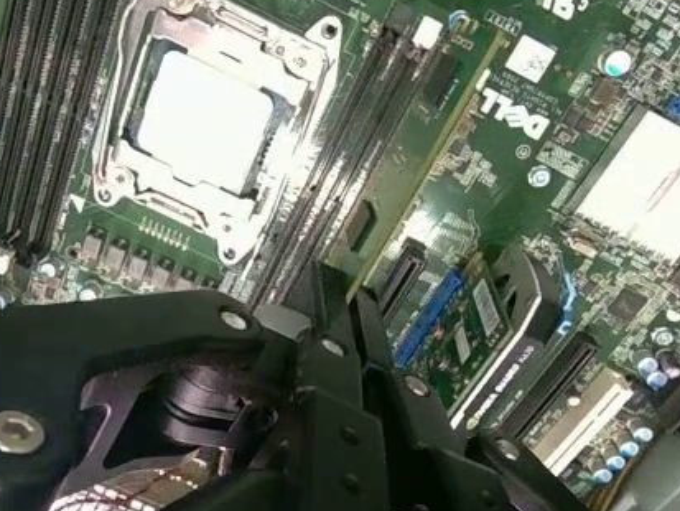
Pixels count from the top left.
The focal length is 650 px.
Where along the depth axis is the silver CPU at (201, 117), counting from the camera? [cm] Around 23.9 centimetres.
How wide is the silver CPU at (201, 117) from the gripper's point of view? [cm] Around 4.4 centimetres.
